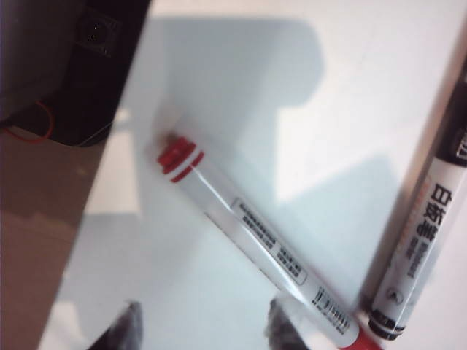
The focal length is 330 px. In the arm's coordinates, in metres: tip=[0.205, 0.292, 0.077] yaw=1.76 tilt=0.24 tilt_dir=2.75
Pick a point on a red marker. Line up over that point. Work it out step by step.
Red marker: at (248, 233)
Spot straight below the gripper: (203, 222)
Error right in the picture ~ 0.017 m
Error up in the picture ~ 0.004 m
Picture right, in the arm's axes = (cos(yaw), sin(yaw)) = (cos(1.76), sin(1.76)) = (-0.188, 0.982)
Picture up, in the arm's axes = (-sin(yaw), cos(yaw)) = (-0.982, -0.188)
Move = error right * picture right + error up * picture up = 0.017 * (-0.188, 0.982) + 0.004 * (-0.982, -0.188) = (-0.007, 0.016) m
Goal = tip + move = (0.205, 0.292) + (-0.007, 0.016) = (0.198, 0.308) m
Distance to move = sqrt((-0.007)**2 + 0.016**2) = 0.017 m
Lined up before the move (within 0.02 m)? 0.017 < 0.02, so yes
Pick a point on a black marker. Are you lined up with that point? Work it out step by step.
Black marker: at (423, 241)
Spot straight below the gripper: (203, 222)
Error right in the picture ~ 0.087 m
Error up in the picture ~ -0.002 m
Picture right, in the arm's axes = (cos(yaw), sin(yaw)) = (cos(1.76), sin(1.76)) = (-0.188, 0.982)
Picture up, in the arm's axes = (-sin(yaw), cos(yaw)) = (-0.982, -0.188)
Move = error right * picture right + error up * picture up = 0.087 * (-0.188, 0.982) + (-0.002) * (-0.982, -0.188) = (-0.014, 0.086) m
Goal = tip + move = (0.205, 0.292) + (-0.014, 0.086) = (0.191, 0.378) m
Distance to move = sqrt((-0.014)**2 + 0.086**2) = 0.087 m
Lined up (within 0.02 m)? 0.087 >= 0.02, so no
